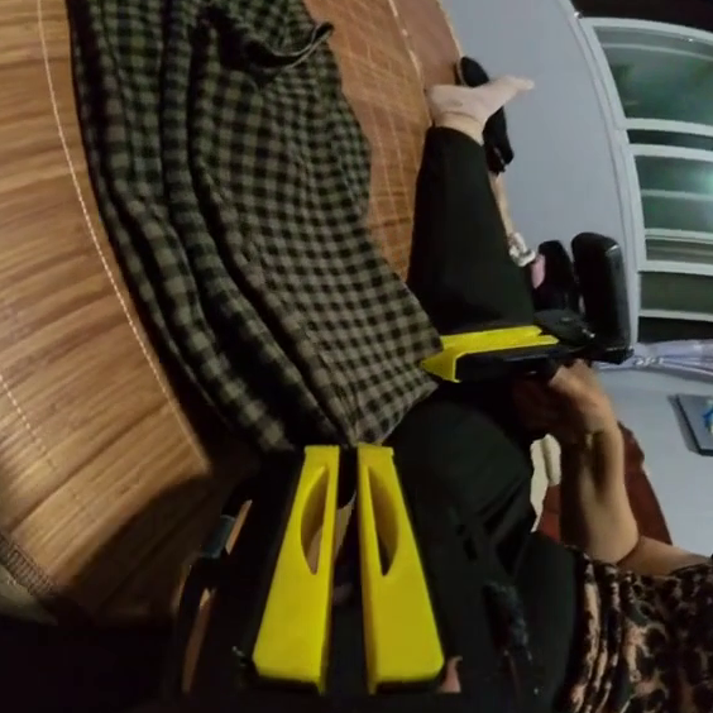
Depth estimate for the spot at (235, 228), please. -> 8.3 in.
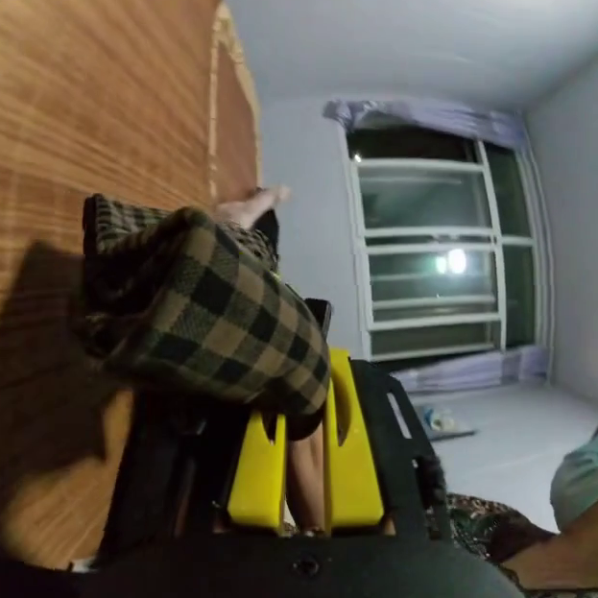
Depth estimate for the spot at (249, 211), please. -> 36.7 in.
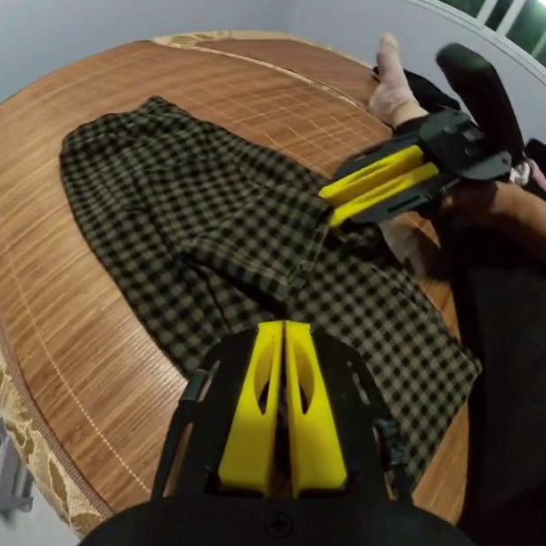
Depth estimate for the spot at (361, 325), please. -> 9.4 in.
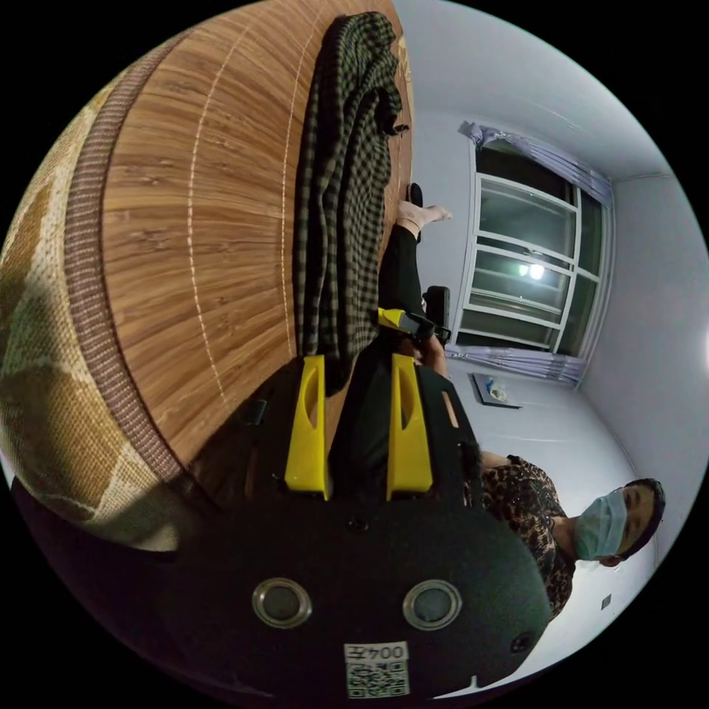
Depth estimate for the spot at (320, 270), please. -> 6.1 in.
